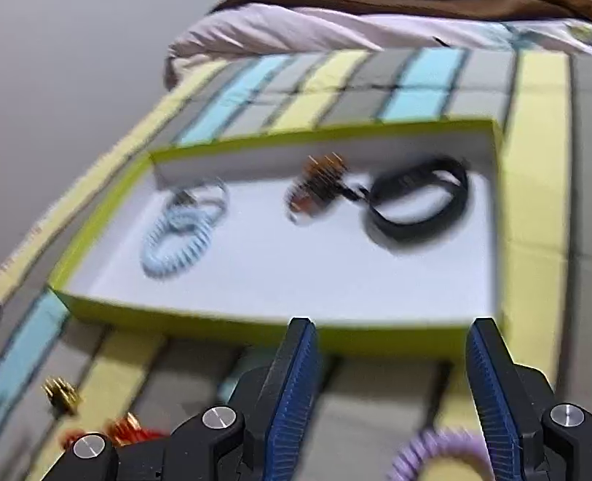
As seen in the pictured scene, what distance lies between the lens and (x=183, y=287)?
0.905 ft

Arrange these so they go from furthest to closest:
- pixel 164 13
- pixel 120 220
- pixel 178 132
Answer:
pixel 164 13 > pixel 178 132 > pixel 120 220

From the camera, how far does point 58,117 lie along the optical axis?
1.21m

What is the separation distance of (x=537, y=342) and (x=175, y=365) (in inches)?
7.38

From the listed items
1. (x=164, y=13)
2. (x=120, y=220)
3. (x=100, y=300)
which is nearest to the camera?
(x=100, y=300)

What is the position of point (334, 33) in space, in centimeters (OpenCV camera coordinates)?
(4.9, -31.4, 63.2)

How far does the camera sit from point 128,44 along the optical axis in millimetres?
1295

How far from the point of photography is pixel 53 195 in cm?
127.6

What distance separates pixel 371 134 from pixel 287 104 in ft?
0.49

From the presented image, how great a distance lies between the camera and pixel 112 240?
328 mm

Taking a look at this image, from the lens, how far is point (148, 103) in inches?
56.54

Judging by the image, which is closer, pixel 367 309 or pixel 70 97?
pixel 367 309

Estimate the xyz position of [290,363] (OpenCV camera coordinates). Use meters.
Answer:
(-0.002, 0.028, 0.102)

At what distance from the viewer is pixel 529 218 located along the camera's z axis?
0.744 ft

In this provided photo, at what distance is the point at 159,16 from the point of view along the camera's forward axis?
4.380 feet

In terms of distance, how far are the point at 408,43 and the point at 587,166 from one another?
1.281 ft

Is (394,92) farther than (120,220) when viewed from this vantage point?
Yes

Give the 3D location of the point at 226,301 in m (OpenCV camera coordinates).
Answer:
(-0.040, 0.035, 0.256)

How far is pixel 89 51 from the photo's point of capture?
1204mm

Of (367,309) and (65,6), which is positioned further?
(65,6)

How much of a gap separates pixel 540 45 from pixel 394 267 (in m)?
0.42

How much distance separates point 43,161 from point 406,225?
1319 mm

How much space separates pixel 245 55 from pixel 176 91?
250 mm
